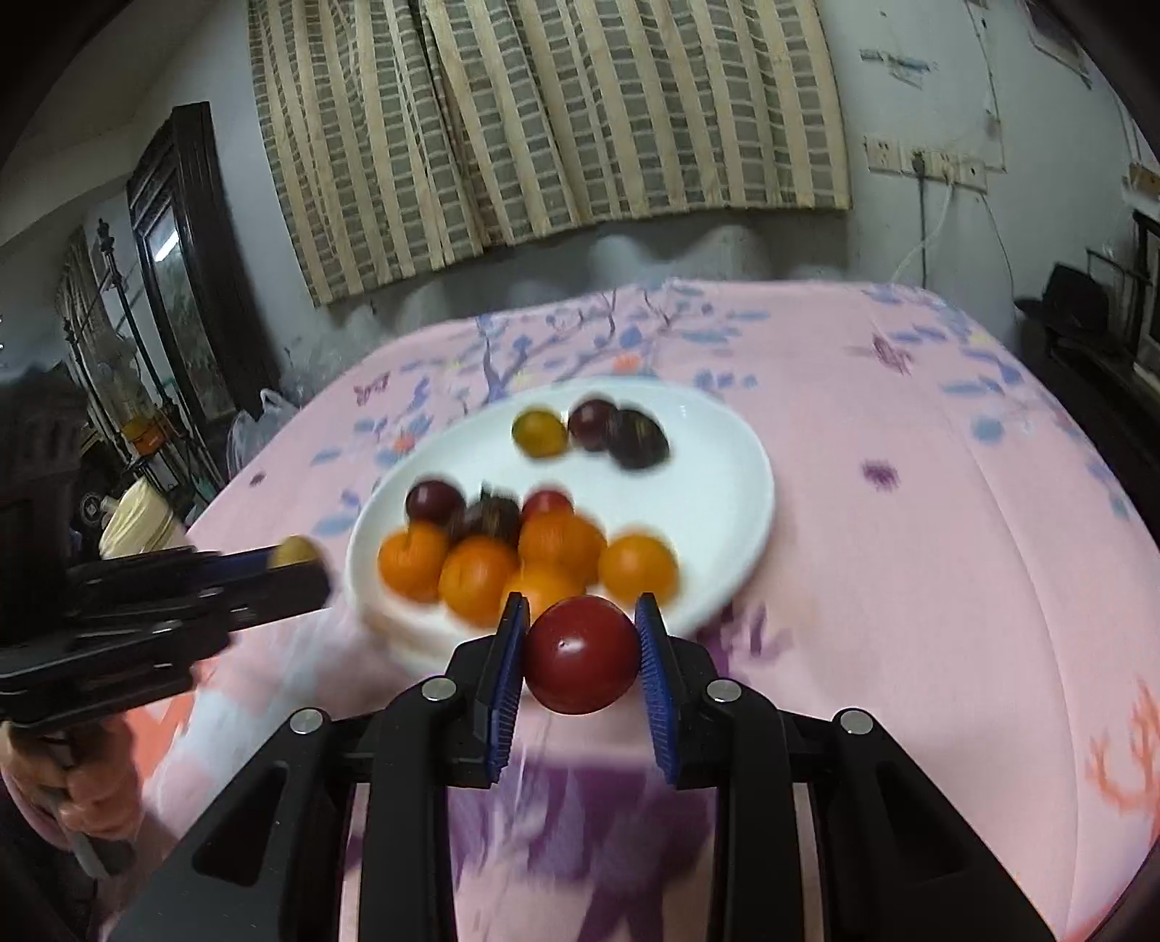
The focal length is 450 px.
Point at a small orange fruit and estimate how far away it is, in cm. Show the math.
Position in the image: (638, 564)
Edges: (599, 571), (677, 566)
Span in pixels = sqrt((677 - 599)^2 + (571 - 566)^2) = 78 px
True span: about 3.5 cm
Depth = focal length * true span / span in pixels = 450 * 3.5 / 78 = 20.2 cm
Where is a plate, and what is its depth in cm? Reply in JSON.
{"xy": [710, 498], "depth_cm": 25.1}
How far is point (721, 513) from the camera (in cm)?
23.9
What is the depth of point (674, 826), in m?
0.13
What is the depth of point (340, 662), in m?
0.22
